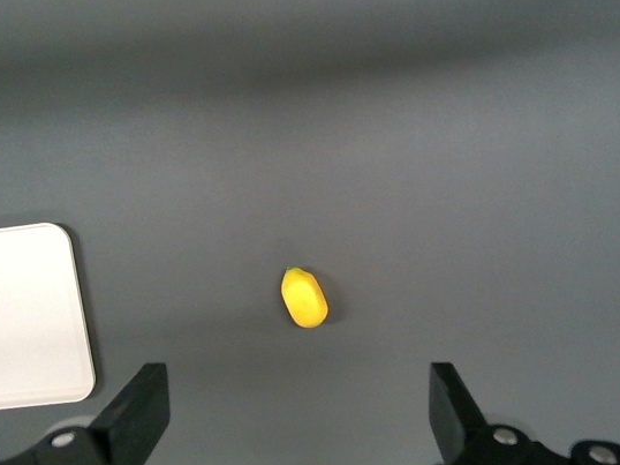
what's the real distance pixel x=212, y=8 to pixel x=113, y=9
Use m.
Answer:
I'd say 0.128 m.
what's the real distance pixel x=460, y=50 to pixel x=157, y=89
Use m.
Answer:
I'd say 0.384 m.
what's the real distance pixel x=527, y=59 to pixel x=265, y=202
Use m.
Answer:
I'd say 0.369 m.
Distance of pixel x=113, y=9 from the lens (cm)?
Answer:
The camera is 58.1 cm from pixel x=113, y=9.
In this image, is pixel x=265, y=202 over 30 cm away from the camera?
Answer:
Yes
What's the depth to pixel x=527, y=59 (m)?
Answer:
0.545 m, roughly.
